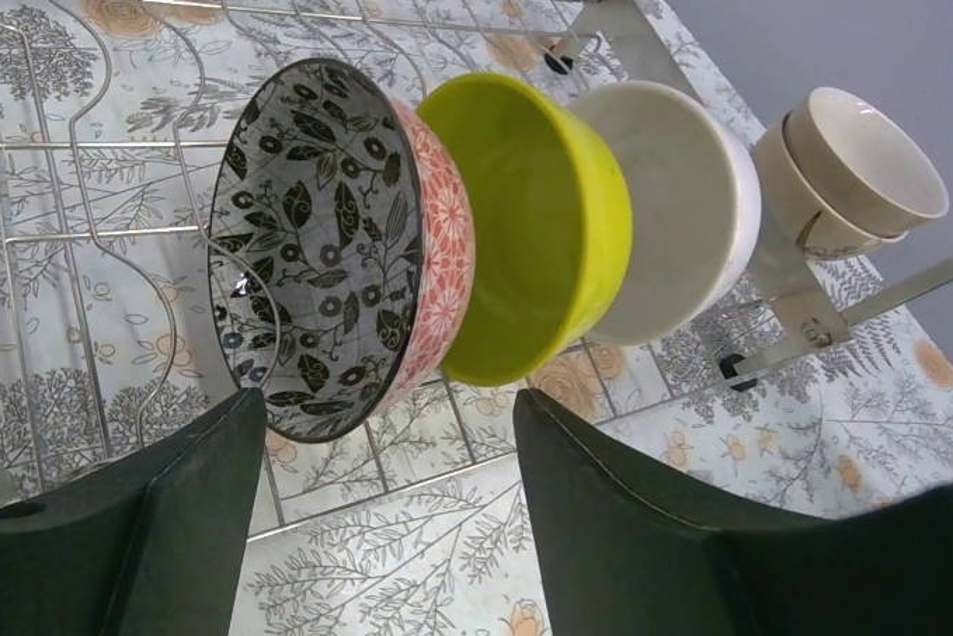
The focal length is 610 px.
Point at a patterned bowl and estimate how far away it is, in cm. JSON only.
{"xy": [445, 287], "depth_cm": 16.0}
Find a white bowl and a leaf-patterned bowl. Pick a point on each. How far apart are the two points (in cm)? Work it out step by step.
White bowl: pixel (685, 163), depth ≈ 22.9 cm
Leaf-patterned bowl: pixel (317, 219), depth ≈ 22.5 cm
Offset across the image ≈ 14.1 cm
Depth offset = 22.9 − 22.5 = 0.4 cm
Total distance = √(offset across the image² + depth offset²) = √(14.1² + 0.4²) = 14.1 cm
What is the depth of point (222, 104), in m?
0.32
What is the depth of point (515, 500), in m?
0.28
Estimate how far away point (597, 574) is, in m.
0.09
